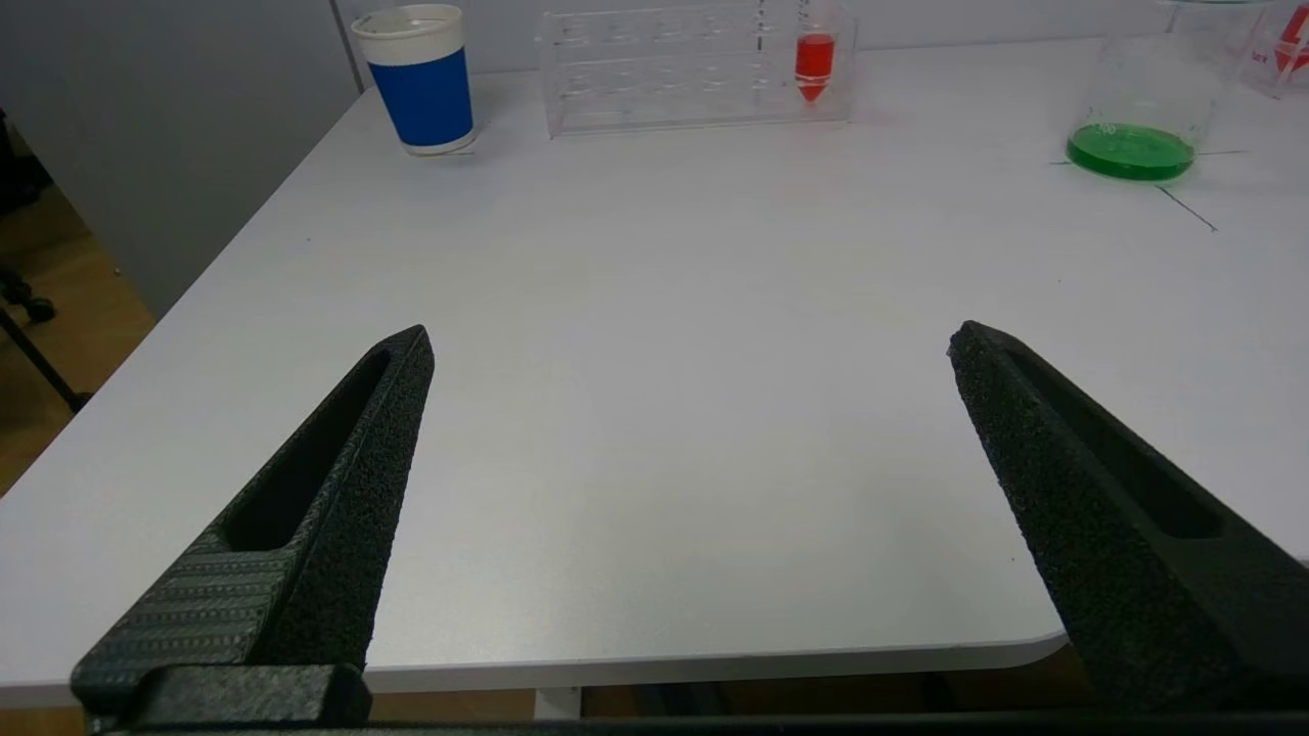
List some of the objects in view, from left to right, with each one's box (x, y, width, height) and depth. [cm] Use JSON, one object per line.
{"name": "blue and white cup", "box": [352, 4, 123, 151], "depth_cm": 45.8}
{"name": "clear beaker", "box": [1067, 0, 204, 181], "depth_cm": 39.9}

